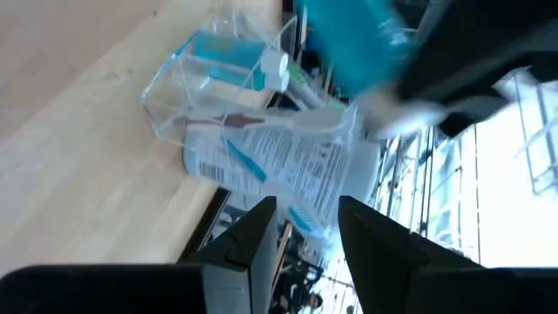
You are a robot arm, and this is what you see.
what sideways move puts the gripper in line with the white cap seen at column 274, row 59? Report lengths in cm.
Left: 1.7 cm.
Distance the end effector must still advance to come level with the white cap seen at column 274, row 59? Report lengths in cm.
17.6 cm.
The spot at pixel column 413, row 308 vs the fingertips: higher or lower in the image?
Lower.
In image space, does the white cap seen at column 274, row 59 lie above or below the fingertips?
Above.
